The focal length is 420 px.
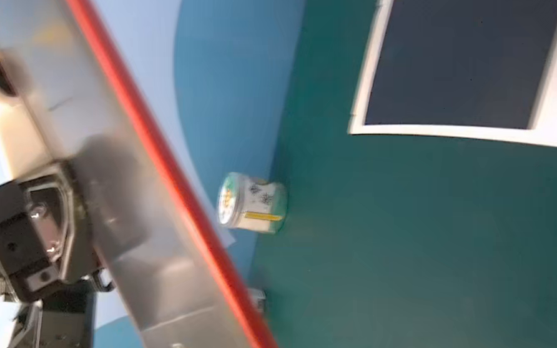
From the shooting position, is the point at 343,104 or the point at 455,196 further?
the point at 343,104

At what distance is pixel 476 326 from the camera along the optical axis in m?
0.34

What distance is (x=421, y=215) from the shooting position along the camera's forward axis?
41.1cm

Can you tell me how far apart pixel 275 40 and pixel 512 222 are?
529 millimetres

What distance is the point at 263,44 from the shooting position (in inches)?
29.94

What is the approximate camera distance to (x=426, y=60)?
1.491 feet

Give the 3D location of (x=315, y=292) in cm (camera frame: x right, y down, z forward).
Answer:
(4.4, 14.0, 53.3)

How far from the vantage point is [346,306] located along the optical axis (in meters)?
0.47

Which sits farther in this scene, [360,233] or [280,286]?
[280,286]

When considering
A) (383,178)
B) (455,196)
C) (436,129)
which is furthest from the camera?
(383,178)

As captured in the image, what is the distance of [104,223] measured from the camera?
188 mm

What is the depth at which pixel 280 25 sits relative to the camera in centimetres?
76.8

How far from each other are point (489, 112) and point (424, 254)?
0.12 metres

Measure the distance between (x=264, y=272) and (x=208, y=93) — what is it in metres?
0.30

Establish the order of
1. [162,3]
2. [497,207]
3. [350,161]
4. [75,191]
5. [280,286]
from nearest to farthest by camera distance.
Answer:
[75,191]
[497,207]
[350,161]
[280,286]
[162,3]

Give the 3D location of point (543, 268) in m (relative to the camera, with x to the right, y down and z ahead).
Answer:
(0.173, 0.061, 0.305)

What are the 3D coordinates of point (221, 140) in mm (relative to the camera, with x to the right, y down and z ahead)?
(-104, -54, 754)

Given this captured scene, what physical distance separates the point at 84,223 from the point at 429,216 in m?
0.30

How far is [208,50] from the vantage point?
2.396 ft

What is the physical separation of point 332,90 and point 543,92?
0.29m

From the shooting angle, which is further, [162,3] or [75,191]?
[162,3]

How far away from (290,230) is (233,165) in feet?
0.63

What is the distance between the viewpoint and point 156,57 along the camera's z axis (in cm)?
70.2
